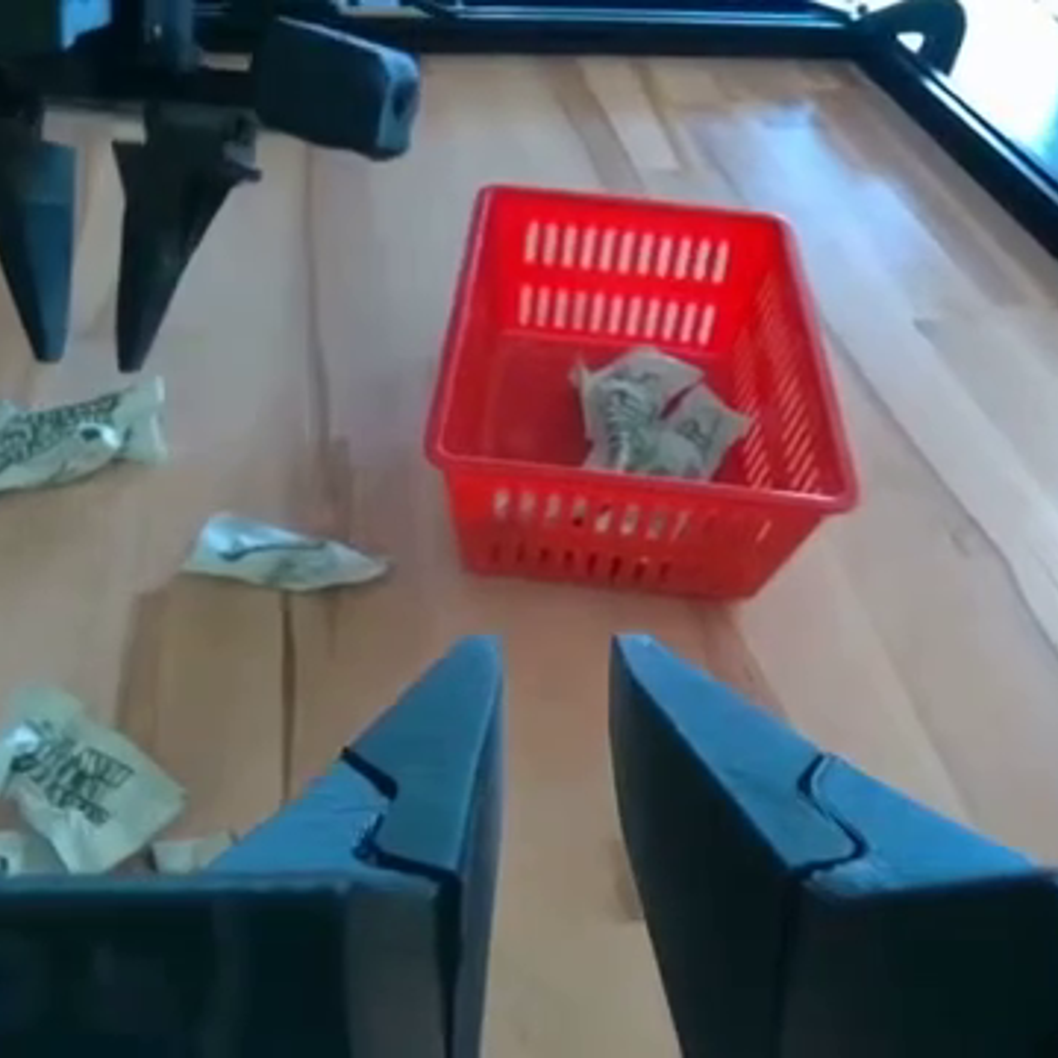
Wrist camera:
the crinkled packet at (57, 762) breadth = 3 cm
more distant of the crinkled packet at (57, 762) / the red basket at (598, 274) = The red basket
the crinkled packet at (57, 762) real-world length = 5 cm
